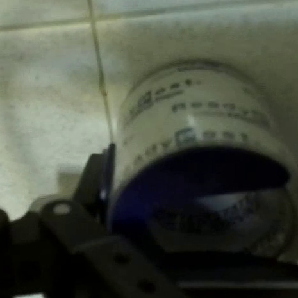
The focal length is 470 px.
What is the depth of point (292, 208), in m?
0.129
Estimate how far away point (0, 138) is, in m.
0.178
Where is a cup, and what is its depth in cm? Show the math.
Pixel: (193, 115)
Opposite edges: (116, 150), (297, 164)
Size in the image = √((297 − 116)² + (164 − 150)²) = 182 px
True size ≈ 4.8 cm
Depth = focal length × true size / size in the image = 470 × 4.8 / 182 = 12.4 cm
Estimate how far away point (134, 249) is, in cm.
9.7
